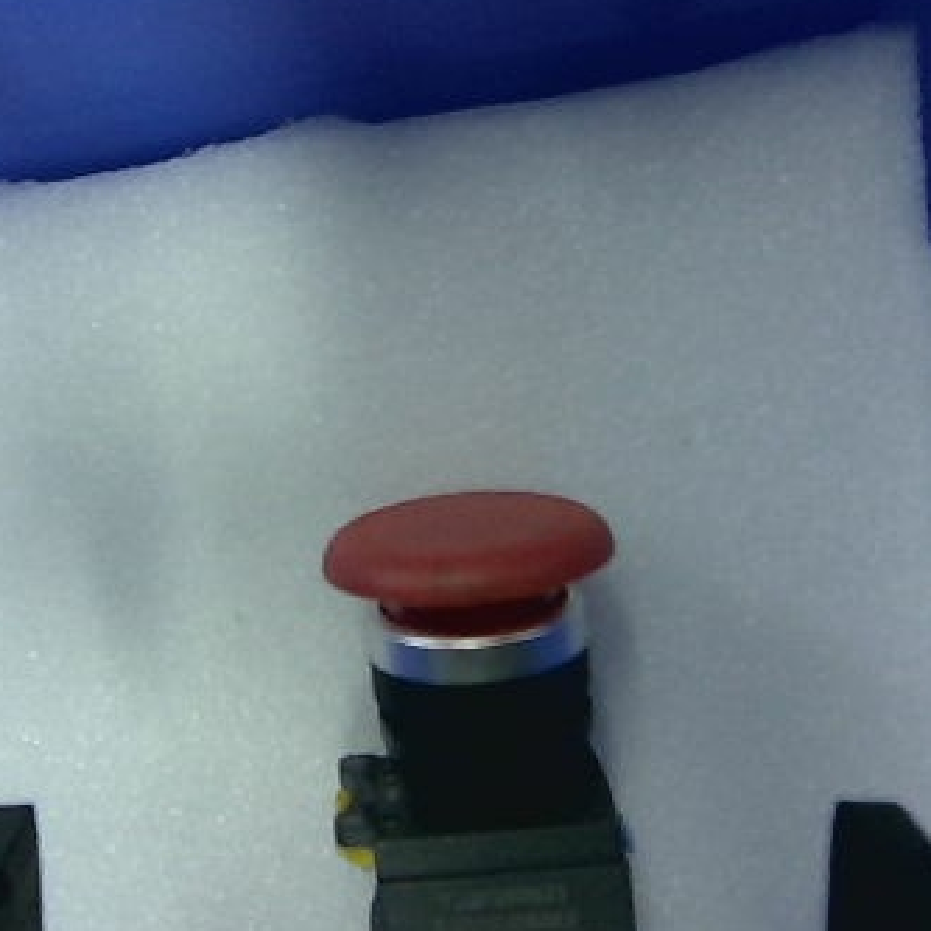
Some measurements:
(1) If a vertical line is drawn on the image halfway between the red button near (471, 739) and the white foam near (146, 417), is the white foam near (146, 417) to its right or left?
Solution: left
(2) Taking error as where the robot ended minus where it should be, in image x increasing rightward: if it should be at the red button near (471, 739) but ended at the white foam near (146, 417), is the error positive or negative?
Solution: negative
